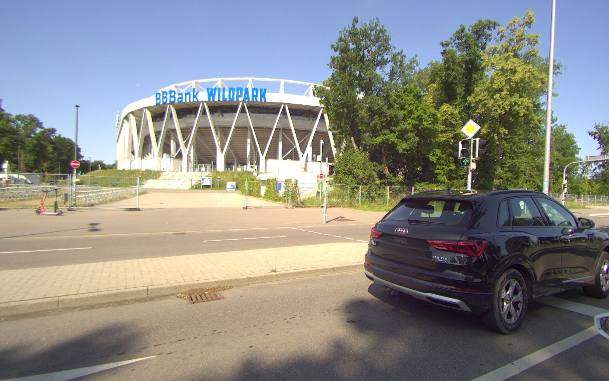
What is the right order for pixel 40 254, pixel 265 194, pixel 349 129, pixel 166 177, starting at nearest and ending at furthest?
pixel 40 254
pixel 265 194
pixel 349 129
pixel 166 177

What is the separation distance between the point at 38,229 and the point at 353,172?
2374cm

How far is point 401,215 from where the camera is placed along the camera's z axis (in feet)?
13.4

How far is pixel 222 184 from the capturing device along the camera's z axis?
6241 cm

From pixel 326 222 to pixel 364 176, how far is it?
1481cm

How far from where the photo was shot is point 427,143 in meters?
34.8

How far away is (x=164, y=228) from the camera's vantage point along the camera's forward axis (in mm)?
12696

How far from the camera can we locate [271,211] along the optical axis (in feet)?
66.6

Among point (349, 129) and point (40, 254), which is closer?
point (40, 254)

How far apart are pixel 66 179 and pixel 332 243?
17.3m

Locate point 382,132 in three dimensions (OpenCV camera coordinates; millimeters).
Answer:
(7526, -5792, 31204)

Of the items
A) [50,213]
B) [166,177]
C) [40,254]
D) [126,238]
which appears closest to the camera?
[40,254]

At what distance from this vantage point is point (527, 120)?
34.8 m

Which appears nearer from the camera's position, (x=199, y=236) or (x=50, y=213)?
(x=199, y=236)

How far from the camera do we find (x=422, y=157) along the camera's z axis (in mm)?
42835

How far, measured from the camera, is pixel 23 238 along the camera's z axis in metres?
9.47

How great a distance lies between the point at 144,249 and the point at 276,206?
16.0 m

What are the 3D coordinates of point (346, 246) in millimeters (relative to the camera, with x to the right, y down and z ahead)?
(994, 1303, 7846)

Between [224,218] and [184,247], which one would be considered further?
[224,218]

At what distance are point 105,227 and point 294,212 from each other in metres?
10.8

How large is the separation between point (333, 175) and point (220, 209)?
1446 cm

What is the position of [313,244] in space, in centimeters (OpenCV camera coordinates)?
(17, 130, 811)

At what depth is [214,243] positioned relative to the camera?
8974 mm
